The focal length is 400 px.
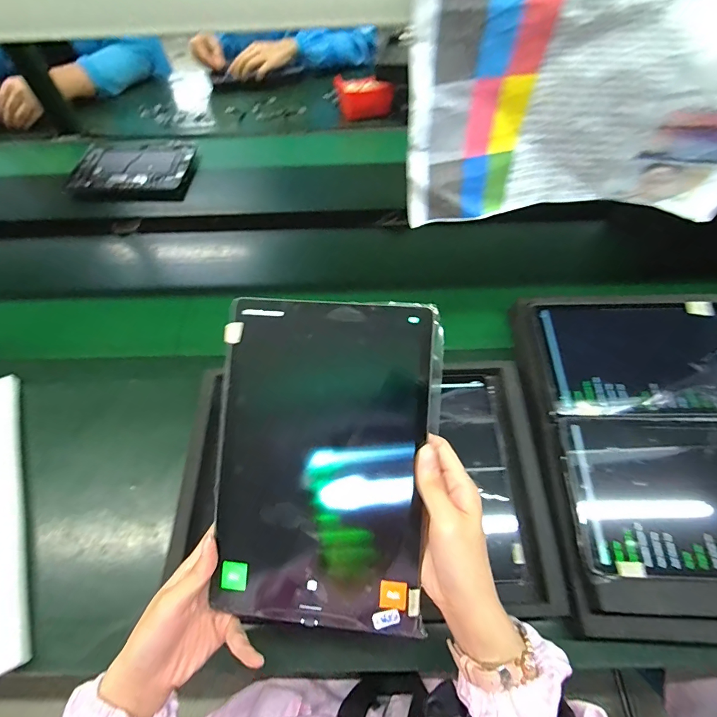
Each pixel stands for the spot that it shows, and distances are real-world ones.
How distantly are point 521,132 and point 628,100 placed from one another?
7.9 centimetres

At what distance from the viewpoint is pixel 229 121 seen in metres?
1.06

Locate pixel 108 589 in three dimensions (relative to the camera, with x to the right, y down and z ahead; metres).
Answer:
(-0.280, 0.259, 0.444)

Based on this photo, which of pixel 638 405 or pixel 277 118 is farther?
pixel 277 118

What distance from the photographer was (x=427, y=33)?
27.3cm

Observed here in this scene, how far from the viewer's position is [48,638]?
0.41 meters

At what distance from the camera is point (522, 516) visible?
0.46 meters

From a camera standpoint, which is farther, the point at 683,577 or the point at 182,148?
the point at 182,148

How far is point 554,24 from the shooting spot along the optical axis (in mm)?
271

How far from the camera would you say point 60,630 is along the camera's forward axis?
415mm

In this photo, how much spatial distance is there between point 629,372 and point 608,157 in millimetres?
289

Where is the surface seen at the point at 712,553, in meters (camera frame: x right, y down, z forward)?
(0.372, 0.204, 0.416)

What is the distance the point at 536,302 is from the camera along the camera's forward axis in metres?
0.60

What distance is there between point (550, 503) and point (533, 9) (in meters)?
0.46

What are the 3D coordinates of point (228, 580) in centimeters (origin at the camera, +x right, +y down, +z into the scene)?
(-10.3, 17.5, 31.2)

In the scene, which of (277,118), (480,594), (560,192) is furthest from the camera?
(277,118)

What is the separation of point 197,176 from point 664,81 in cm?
84.9

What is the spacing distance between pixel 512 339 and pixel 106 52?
1.22 metres

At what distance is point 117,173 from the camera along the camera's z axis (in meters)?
0.86

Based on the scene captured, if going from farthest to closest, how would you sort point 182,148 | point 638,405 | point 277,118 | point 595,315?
1. point 277,118
2. point 182,148
3. point 595,315
4. point 638,405

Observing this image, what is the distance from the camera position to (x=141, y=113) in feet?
3.33

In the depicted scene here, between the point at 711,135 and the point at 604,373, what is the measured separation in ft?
0.93

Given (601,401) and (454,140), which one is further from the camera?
(601,401)
